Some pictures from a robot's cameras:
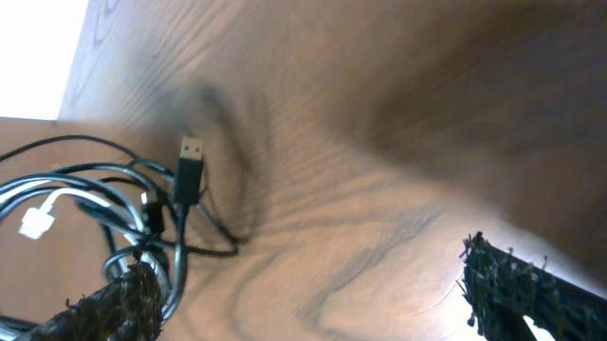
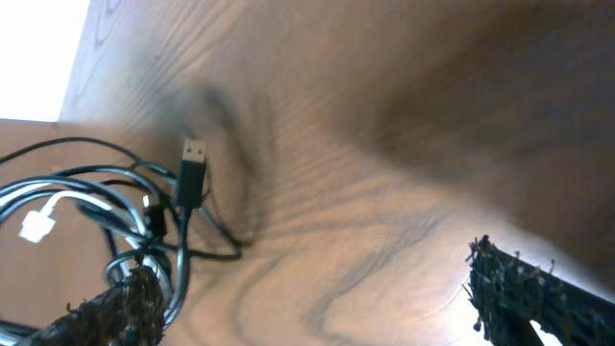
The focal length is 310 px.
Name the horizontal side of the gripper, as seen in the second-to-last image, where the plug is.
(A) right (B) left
B

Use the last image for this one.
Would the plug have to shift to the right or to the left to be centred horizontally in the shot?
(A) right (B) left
A

